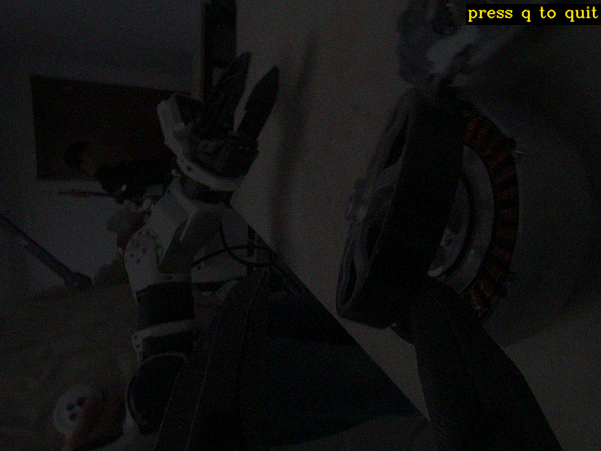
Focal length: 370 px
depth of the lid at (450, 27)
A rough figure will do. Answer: 13 cm
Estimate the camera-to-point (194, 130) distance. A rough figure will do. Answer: 33 cm
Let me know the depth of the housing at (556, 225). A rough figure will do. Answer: 10 cm
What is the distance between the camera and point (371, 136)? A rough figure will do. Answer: 23 cm
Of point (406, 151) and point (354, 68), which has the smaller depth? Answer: point (406, 151)
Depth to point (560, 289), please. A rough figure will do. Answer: 10 cm
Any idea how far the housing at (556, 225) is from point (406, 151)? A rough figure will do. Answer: 5 cm
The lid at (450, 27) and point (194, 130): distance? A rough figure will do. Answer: 25 cm
